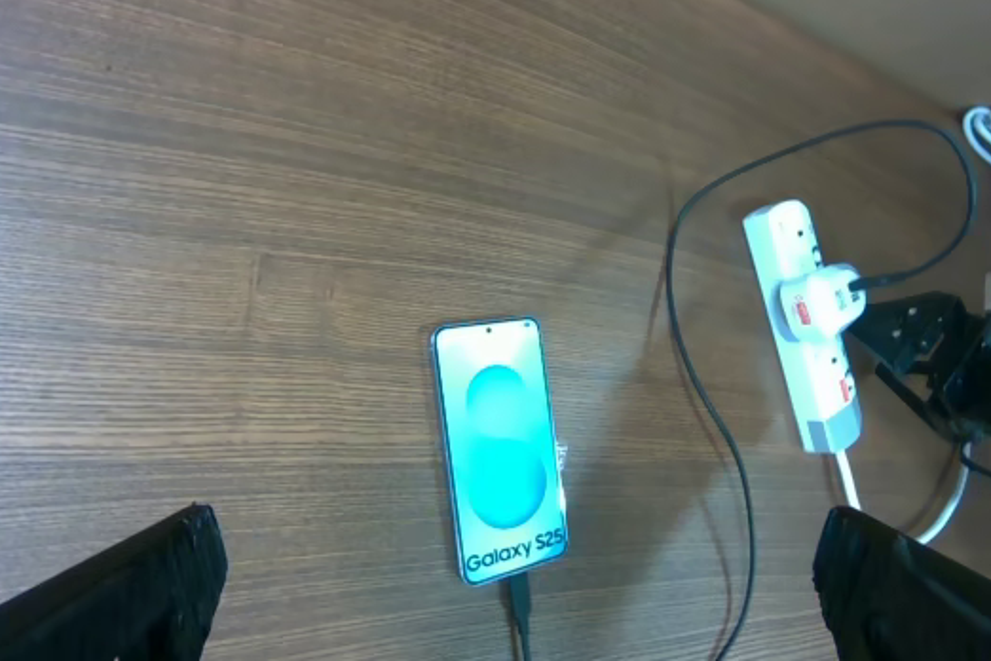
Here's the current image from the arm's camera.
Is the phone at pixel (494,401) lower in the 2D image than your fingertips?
No

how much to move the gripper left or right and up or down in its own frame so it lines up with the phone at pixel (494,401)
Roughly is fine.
Left: 2 cm, down: 13 cm

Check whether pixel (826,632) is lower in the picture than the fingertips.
Yes

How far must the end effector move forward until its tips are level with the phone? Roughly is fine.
~23 cm

